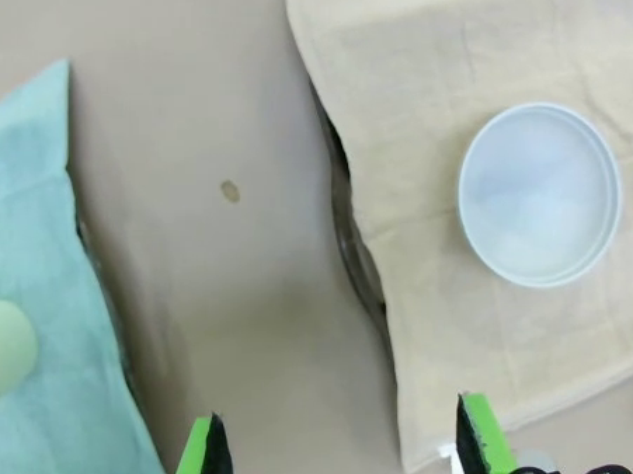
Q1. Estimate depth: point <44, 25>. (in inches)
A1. about 12.4 in

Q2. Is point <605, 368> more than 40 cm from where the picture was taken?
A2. no

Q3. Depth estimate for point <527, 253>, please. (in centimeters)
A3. about 31.5 cm

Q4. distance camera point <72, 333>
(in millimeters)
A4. about 318 mm

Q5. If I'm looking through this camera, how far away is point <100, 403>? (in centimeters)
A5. about 31.8 cm

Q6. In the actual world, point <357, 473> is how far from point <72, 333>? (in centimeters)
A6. about 23.9 cm

